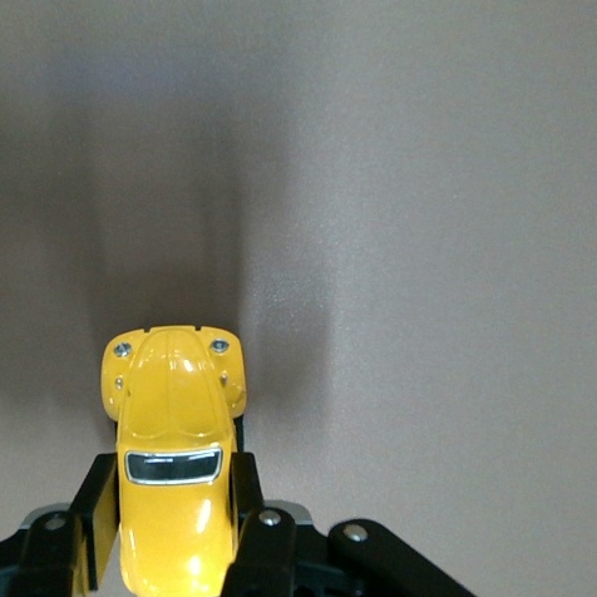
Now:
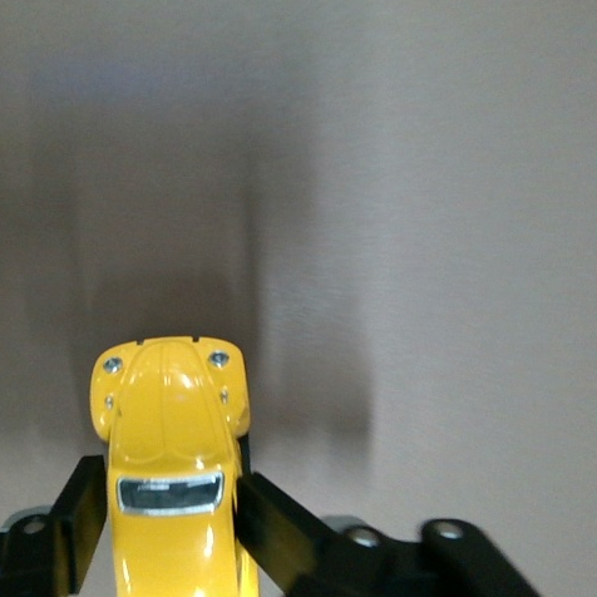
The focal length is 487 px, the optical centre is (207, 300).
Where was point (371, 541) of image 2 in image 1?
on the gripper
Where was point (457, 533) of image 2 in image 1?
on the gripper
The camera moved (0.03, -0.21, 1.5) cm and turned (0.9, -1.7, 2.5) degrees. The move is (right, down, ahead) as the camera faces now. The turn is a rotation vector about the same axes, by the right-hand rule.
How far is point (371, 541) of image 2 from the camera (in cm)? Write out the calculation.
In image 1: it moves with the camera, so can't triangulate
Depth by eye ≈ 10.6 cm
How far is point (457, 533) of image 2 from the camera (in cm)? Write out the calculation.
In image 1: it moves with the camera, so can't triangulate
Depth by eye ≈ 10.1 cm
